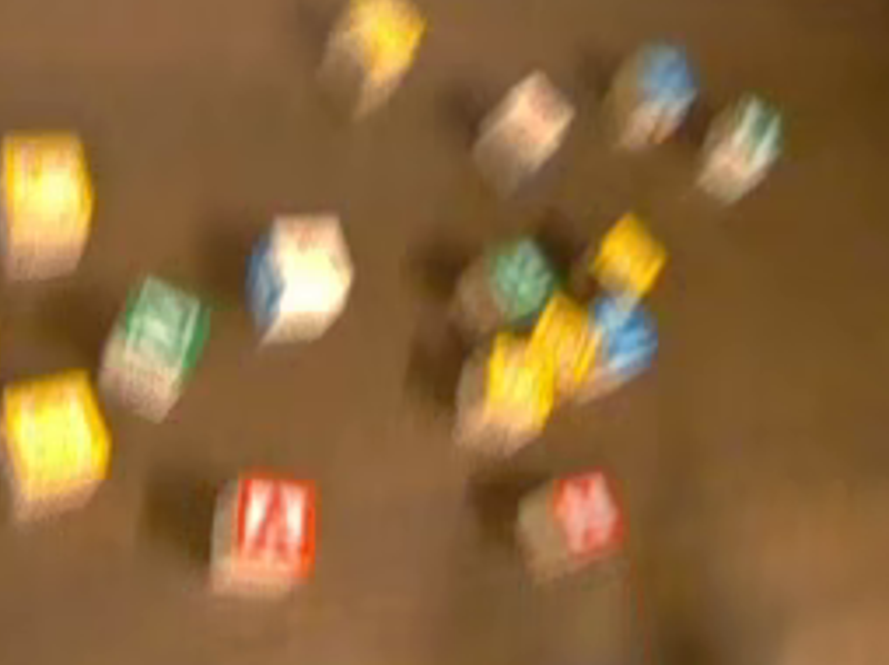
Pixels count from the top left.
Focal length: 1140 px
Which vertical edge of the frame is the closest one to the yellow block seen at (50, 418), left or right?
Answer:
Left
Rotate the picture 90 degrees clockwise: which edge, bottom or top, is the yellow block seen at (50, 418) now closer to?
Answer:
Top
